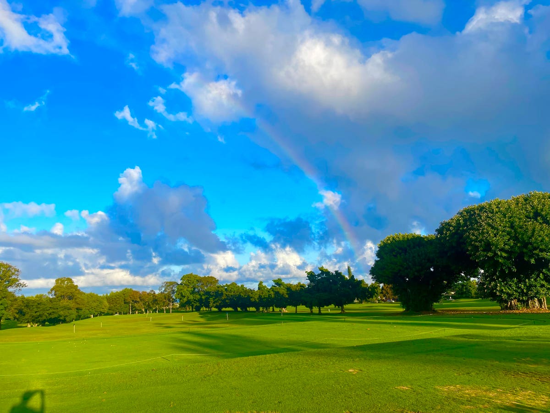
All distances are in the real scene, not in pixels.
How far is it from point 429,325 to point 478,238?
1429cm

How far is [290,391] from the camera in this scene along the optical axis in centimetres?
798

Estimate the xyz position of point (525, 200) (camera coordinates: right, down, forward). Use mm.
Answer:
(29414, -725, 40875)

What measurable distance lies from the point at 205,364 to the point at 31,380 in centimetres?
678

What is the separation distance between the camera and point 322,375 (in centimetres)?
945

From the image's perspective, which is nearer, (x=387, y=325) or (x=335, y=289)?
(x=387, y=325)

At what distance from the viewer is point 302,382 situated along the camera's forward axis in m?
8.73

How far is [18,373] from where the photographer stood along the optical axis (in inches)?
646

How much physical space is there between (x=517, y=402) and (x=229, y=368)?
312 inches

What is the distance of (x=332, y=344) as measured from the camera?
62.9ft

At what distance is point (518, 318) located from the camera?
3172 cm

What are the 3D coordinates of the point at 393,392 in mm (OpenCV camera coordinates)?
(2480, 3906, 7328)

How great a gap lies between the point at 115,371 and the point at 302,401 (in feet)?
35.3

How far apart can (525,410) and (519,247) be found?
37643 mm

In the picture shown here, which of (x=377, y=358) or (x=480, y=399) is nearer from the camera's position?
(x=480, y=399)

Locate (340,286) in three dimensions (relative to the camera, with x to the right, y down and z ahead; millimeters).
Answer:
(14629, 17688, 77562)

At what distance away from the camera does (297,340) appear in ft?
77.2

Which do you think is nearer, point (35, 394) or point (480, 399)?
point (480, 399)

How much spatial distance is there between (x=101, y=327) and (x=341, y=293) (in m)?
51.7

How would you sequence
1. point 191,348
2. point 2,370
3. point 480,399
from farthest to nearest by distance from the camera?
point 191,348
point 2,370
point 480,399

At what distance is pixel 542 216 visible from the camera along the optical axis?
3797 centimetres

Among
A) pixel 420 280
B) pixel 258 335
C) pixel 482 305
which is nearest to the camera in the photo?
pixel 258 335

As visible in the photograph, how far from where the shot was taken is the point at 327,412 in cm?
636
